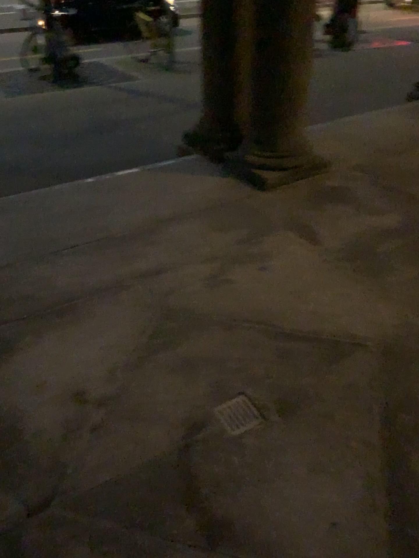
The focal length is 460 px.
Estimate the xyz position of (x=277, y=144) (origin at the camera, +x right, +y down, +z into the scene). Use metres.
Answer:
(0.48, -0.91, 3.25)

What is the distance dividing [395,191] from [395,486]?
7.34 feet

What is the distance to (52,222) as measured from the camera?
2986mm

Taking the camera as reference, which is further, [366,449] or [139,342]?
[139,342]

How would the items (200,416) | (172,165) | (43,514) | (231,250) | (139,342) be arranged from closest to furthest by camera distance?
(43,514)
(200,416)
(139,342)
(231,250)
(172,165)

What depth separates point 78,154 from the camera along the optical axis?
4453 millimetres

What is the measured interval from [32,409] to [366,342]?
1384mm

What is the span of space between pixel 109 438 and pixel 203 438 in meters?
0.33

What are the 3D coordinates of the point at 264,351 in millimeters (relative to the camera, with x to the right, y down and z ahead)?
(237, 334, 1976)

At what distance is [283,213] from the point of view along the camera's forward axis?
298cm

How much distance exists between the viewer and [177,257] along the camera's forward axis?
102 inches

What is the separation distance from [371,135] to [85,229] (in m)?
2.78

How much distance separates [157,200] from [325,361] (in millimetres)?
1768

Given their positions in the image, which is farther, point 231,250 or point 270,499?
point 231,250

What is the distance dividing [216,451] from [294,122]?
2.41 metres

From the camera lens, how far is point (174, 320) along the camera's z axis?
215cm

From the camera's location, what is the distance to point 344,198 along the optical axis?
314 cm

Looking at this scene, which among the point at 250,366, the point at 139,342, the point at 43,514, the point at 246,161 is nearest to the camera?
the point at 43,514

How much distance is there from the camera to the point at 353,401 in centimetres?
174

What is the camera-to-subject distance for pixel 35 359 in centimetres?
196

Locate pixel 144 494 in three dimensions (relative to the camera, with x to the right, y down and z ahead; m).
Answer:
(-0.20, 0.70, 1.46)

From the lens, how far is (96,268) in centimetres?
252

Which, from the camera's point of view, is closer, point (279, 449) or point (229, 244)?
point (279, 449)
